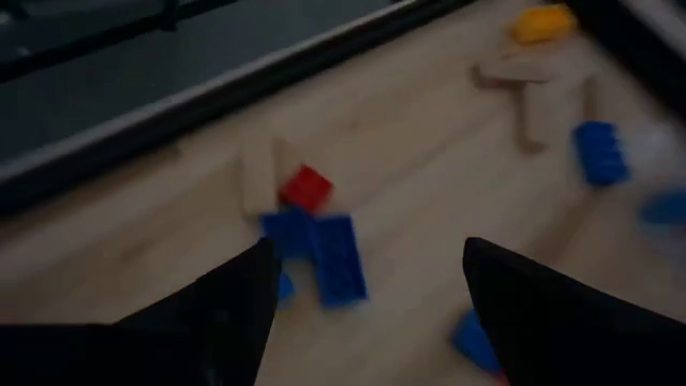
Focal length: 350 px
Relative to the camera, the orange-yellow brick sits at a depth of 40.1 centimetres.
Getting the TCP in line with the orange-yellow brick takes 22.4 centimetres right and 10.9 centimetres up.
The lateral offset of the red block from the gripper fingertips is 4.1 centimetres left.
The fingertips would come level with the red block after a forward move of 15.6 centimetres.
